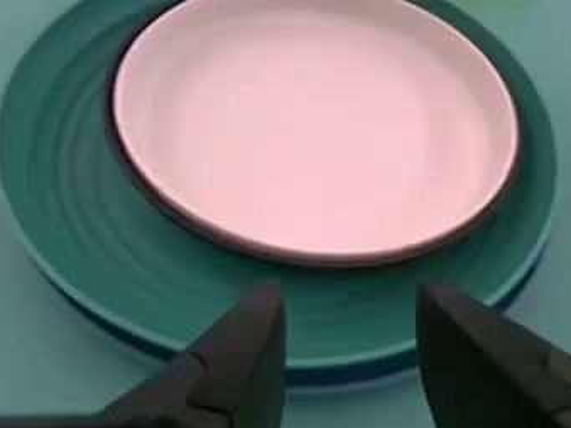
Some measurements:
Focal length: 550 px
how much do i slide the jaws over and up or down so they're lined up on the blue plate near (311,374)
Round it.

Left: 0 cm, then down: 5 cm

would 9.4 cm of forward travel leave the gripper short of the blue plate near (311,374)
Answer yes or no.

No

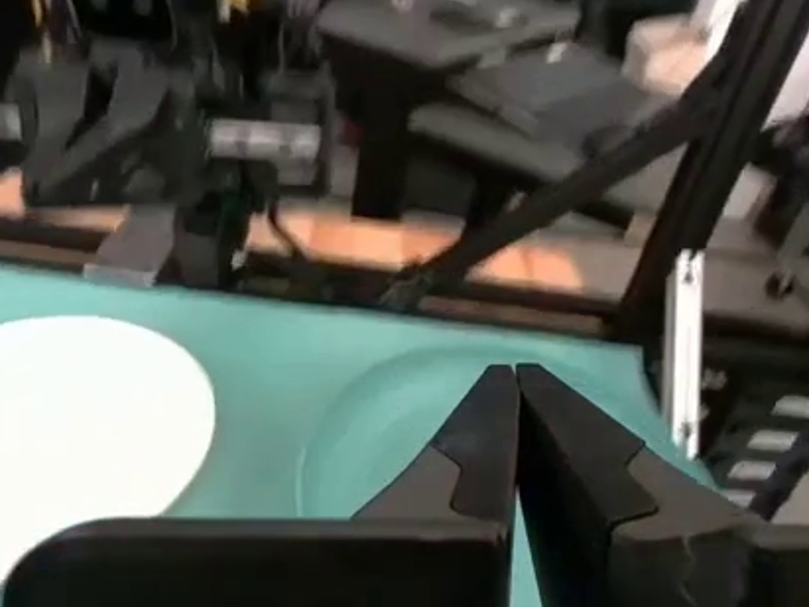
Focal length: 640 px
how much do i slide the jaws over and up or down so they're lined up on the white plate near (12,440)
Round it.

Left: 25 cm, then down: 15 cm

would 40 cm of forward travel leave the gripper short of the white plate near (12,440)
Answer yes or no.

No

